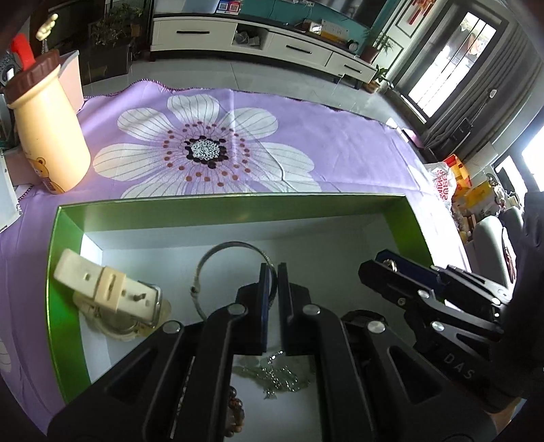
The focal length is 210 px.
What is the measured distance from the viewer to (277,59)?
136.6 centimetres

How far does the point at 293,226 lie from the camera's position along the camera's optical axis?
16.9 cm

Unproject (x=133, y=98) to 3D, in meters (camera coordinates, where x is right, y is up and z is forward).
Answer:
(-0.198, 0.166, 0.214)

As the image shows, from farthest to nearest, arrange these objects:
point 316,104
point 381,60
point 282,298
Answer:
1. point 381,60
2. point 316,104
3. point 282,298

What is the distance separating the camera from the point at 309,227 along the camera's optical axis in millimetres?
178

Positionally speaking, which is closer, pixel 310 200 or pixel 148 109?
pixel 310 200

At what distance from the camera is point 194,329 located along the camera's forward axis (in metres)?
0.071

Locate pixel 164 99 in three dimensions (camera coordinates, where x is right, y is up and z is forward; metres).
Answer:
(-0.156, 0.169, 0.240)

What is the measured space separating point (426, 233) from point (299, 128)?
0.895ft

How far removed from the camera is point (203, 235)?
0.146 meters

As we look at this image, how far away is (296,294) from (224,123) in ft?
0.764

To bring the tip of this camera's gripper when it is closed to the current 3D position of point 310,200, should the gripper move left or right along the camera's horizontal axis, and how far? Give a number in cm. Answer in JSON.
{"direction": "right", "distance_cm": 2.6}

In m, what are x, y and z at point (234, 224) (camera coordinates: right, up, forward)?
(-0.025, -0.006, 0.142)

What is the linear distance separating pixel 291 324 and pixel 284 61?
1871 mm

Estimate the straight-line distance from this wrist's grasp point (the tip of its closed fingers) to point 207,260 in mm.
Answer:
58

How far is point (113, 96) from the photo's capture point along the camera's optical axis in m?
0.204

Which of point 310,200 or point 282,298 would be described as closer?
point 282,298

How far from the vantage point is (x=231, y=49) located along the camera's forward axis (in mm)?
1159

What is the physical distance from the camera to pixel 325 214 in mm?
164

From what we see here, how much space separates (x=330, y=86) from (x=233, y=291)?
1993 mm

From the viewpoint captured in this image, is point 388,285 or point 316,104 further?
point 316,104

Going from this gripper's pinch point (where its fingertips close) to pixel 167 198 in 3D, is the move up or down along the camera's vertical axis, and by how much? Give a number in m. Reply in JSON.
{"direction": "up", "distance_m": 0.044}

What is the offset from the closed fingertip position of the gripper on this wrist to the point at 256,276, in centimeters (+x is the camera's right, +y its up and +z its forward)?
(-1.2, -1.5, 3.5)

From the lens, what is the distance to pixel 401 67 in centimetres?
173.6

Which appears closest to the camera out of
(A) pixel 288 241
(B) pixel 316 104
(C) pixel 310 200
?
(C) pixel 310 200

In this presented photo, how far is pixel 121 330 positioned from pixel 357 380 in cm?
13.6

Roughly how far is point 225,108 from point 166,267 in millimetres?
226
